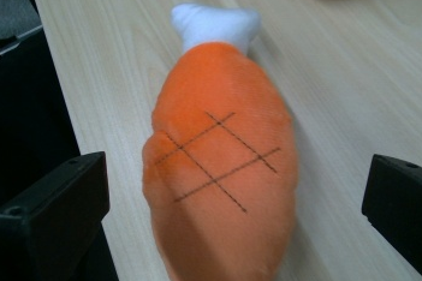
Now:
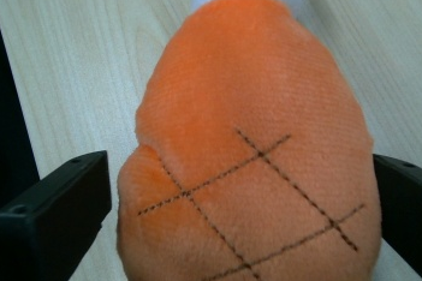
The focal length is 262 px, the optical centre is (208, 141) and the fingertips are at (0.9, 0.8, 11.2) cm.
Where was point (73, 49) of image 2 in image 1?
[107, 84]
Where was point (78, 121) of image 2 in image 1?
[111, 130]
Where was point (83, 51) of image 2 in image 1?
[113, 85]
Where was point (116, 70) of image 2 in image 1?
[135, 95]
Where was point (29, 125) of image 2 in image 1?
[77, 136]
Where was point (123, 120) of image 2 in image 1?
[141, 128]
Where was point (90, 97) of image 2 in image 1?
[119, 114]
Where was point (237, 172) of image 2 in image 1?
[207, 133]
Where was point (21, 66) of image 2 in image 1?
[71, 98]
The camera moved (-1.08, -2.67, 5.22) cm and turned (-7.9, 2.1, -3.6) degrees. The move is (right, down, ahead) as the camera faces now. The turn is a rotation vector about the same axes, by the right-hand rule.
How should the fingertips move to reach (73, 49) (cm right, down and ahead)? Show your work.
In image 1: (107, 84)
Lens distortion: small
With the camera's turn undone = (107, 84) rotated by (7.9, -2.1, 3.6) degrees = (96, 37)
Disparity in x = 96 − 73 = 23 px
Pixels from centre = 96 − 208 = -112 px
Depth = (focal length × move right − pixels from centre × move ahead) ÷ disparity = (262 × (-1.08) − (-112) × 5.22) ÷ 23 = (-282.96 − (-584.64)) ÷ 23 = 301.68 ÷ 23 = 13.1 cm
Right of the camera = (x − centre x) × depth ÷ focal length = (73 − 208) × 13.1 ÷ 262 = -6.8 cm
Down from the camera = (y − centre y) × depth ÷ focal length = (49 − 141) × 13.1 ÷ 262 = -4.6 cm
From the fingertips = (right, down, depth) − fingertips = (-6.8, -4.6, 13.1) − (0.9, 0.8, 11.2) = (-7.7, -5.4, 1.9) cm
Between the fingers? no
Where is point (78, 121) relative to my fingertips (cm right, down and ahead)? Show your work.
In image 1: (111, 130)
Lens distortion: small
With the camera's turn undone = (111, 130) rotated by (7.9, -2.1, 3.6) degrees = (100, 86)
Disparity in y = 86 − 121 = -35 px
Pixels from centre = 86 − 141 = -55 px
Depth = (focal length × move down − pixels from centre × move ahead) ÷ disparity = (262 × (-2.67) − (-55) × 5.22) ÷ (-35) = (-699.54 − (-287.1)) ÷ (-35) = -412.44 ÷ (-35) = 11.8 cm
Right of the camera = (x − centre x) × depth ÷ focal length = (78 − 208) × 11.8 ÷ 262 = -5.9 cm
Down from the camera = (y − centre y) × depth ÷ focal length = (121 − 141) × 11.8 ÷ 262 = -0.9 cm
From the fingertips = (right, down, depth) − fingertips = (-5.9, -0.9, 11.8) − (0.9, 0.8, 11.2) = (-6.8, -1.7, 0.6) cm
Between the fingers? no
